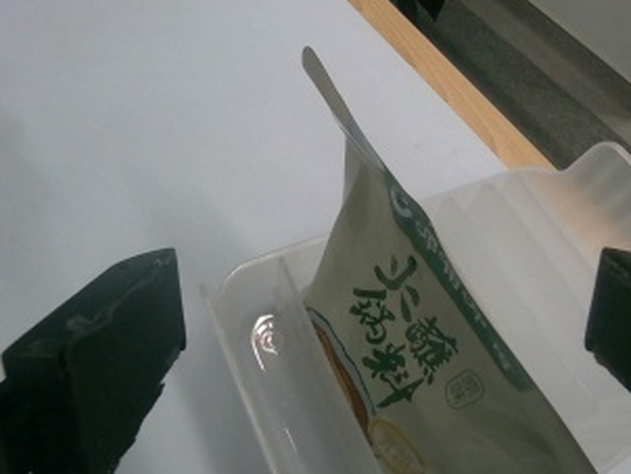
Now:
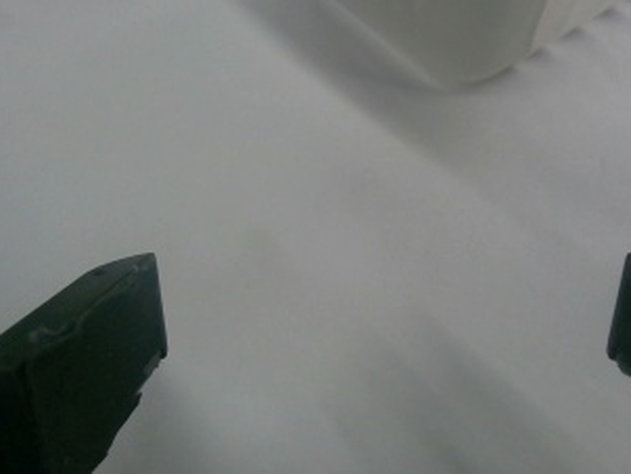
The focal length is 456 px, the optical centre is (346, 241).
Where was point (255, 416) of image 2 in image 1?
out of view
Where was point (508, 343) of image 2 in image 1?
out of view
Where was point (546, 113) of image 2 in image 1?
out of view
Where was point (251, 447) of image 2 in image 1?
out of view
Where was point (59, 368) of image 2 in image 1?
on the gripper
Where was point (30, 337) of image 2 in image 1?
on the gripper
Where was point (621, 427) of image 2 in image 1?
out of view
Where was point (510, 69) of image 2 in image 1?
out of view
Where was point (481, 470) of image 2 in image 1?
out of view
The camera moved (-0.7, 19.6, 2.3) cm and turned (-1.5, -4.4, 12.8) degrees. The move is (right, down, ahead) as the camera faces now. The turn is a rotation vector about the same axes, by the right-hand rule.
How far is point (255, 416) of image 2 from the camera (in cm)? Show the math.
Match in image 1: out of view, so can't triangulate
Depth by eye ≈ 13.3 cm
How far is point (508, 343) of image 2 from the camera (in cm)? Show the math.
Match in image 1: out of view, so can't triangulate
Depth by eye ≈ 14.2 cm
